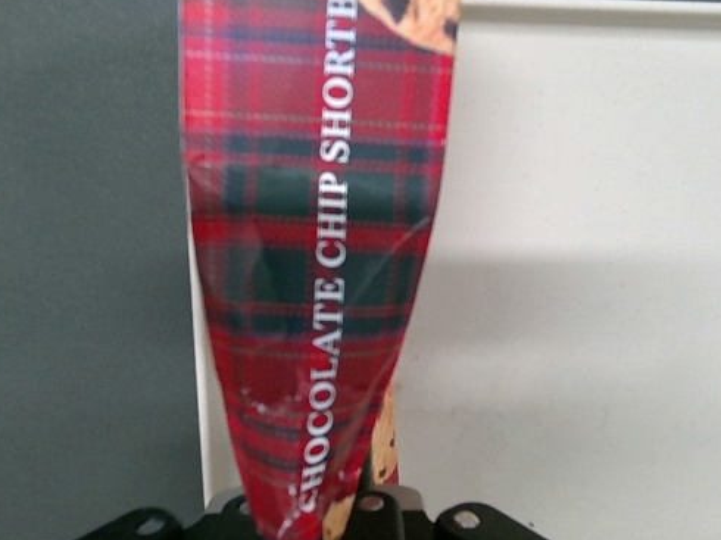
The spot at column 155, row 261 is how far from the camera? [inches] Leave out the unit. 7.8
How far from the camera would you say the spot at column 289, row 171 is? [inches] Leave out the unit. 2.8
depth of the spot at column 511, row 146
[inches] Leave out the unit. 7.6
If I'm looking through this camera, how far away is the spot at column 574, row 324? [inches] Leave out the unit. 8.3
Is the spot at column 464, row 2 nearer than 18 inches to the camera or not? Yes.
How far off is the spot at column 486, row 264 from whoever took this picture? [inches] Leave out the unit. 8.0
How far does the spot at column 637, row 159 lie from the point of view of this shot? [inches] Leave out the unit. 7.8
